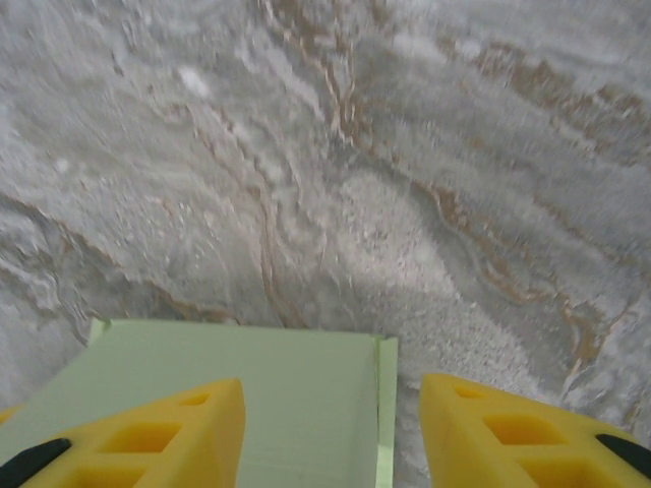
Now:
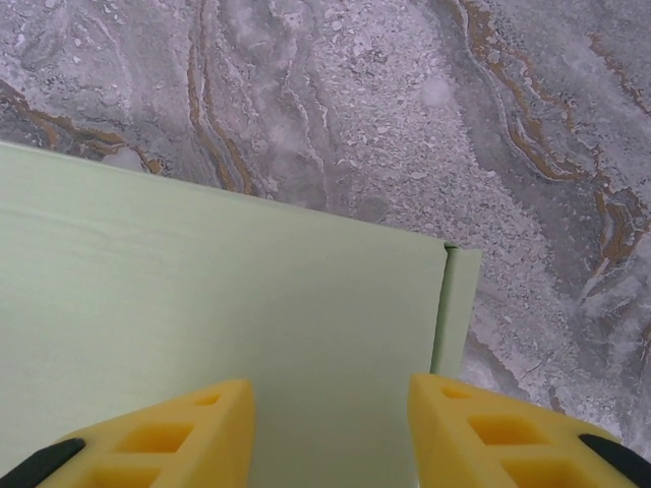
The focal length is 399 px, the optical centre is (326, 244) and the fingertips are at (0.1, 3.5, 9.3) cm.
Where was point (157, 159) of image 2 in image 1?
[246, 322]
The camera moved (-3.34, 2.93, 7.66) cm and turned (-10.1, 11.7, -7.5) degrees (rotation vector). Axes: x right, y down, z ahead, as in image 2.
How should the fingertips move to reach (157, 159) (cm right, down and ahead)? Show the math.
In image 1: (246, 322)
Lens distortion: small
Corrected for the turn = (246, 322) rotated by (10.1, -11.7, 7.5) degrees = (153, 236)
Shift in y = 236 - 159 = 77 px
Pixels from centre = 236 - 244 = -8 px
Depth = (focal length * move down - pixels from centre * move ahead) / shift = (399 * 2.93 - (-8) * 7.66) / 77 = (1169.07 - (-61.28)) / 77 = 1230.35 / 77 = 16.0 cm
Right of the camera ~ -6.9 cm
Down from the camera ~ -3.5 cm
Offset = (right, down, depth) - fingertips = (-6.9, -3.5, 16.0) - (0.1, 3.5, 9.3) = (-7.0, -7.0, 6.7) cm
Between the fingers? no
